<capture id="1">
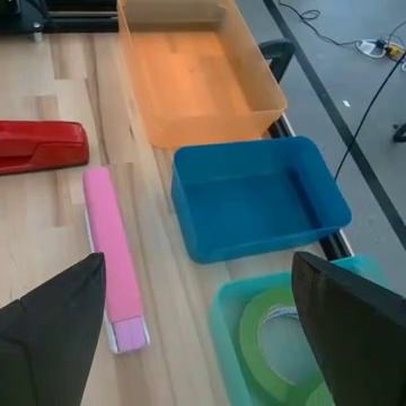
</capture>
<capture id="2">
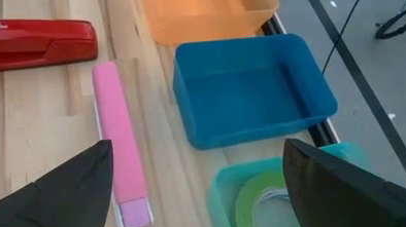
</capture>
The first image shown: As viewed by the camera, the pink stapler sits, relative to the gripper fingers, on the left.
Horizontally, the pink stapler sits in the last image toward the left.
